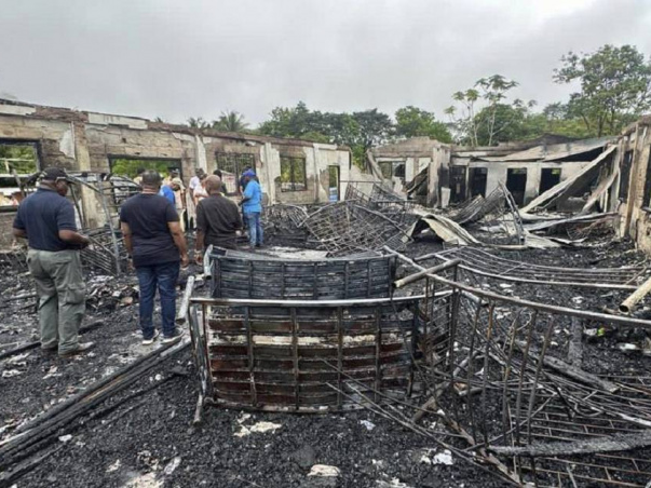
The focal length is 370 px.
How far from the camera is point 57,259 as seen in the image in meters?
3.49

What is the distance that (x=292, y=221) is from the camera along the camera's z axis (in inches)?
362

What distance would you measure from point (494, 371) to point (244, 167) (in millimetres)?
10365

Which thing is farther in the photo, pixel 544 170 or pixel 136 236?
pixel 544 170

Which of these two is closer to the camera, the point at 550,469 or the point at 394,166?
the point at 550,469

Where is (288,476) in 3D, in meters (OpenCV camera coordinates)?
(-0.20, 1.33, 2.14)

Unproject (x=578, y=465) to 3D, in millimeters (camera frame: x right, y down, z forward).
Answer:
(1442, 1261, 1975)

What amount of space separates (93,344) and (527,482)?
3.98 m

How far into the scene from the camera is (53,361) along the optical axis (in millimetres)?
3685

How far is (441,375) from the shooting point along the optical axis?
94.2 inches

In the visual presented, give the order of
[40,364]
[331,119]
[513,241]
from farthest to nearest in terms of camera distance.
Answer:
1. [331,119]
2. [513,241]
3. [40,364]

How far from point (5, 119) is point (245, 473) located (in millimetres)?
8036

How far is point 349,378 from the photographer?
259 cm

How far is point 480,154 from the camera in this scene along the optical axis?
1598 cm

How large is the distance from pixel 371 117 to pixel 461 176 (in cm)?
2200

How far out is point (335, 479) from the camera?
82.3 inches

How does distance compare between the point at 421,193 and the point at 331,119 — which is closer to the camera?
the point at 421,193

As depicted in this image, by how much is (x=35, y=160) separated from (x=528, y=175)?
1555 cm

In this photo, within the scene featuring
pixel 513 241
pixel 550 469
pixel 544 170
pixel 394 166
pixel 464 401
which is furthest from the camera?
pixel 394 166

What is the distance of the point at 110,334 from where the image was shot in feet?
13.9

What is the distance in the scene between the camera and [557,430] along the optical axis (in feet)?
6.75

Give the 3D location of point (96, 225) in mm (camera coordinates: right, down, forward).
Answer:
(-4832, -410, 8322)

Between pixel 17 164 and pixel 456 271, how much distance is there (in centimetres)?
1258
